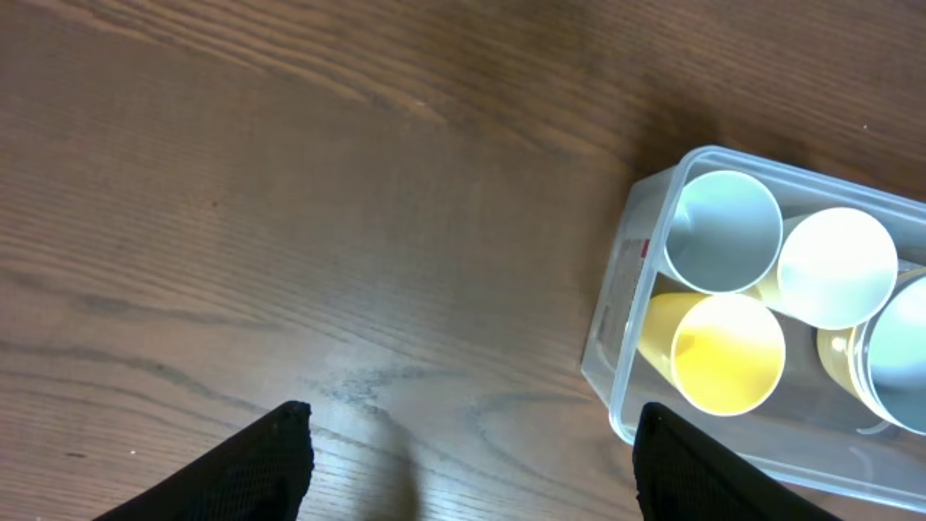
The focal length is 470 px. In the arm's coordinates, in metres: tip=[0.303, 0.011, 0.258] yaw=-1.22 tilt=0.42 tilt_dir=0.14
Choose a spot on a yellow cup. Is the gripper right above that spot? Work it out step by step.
Yellow cup: at (712, 339)
Going straight down, the gripper lands at: (432, 288)
Error right in the image ≈ 0.190 m
Error up in the image ≈ -0.029 m
Image right, in the arm's axes = (cos(yaw), sin(yaw)) = (cos(-1.22), sin(-1.22)) = (0.344, -0.939)
Image up, in the arm's axes = (-sin(yaw), cos(yaw)) = (0.939, 0.344)
Move = error right · image right + error up · image up = 0.190 · (0.344, -0.939) + (-0.029) · (0.939, 0.344) = (0.038, -0.188) m
Target = tip + move = (0.303, 0.011) + (0.038, -0.188) = (0.341, -0.177) m
Length of the move = √(0.038² + (-0.188)²) = 0.192 m
Lined up (within 0.02 m)? 0.192 ≥ 0.02, so no
